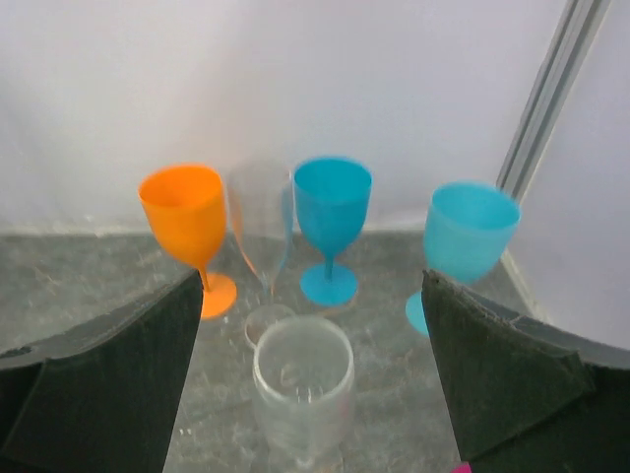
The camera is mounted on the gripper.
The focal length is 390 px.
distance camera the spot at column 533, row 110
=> 49.8 cm
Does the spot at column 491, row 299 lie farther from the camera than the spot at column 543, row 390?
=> yes
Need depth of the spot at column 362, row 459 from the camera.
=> 34.7 cm
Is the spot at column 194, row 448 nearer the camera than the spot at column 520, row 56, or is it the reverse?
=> the spot at column 194, row 448
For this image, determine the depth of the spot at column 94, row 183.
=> 52.7 cm
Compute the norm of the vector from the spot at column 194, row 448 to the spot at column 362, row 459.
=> 15.5 cm
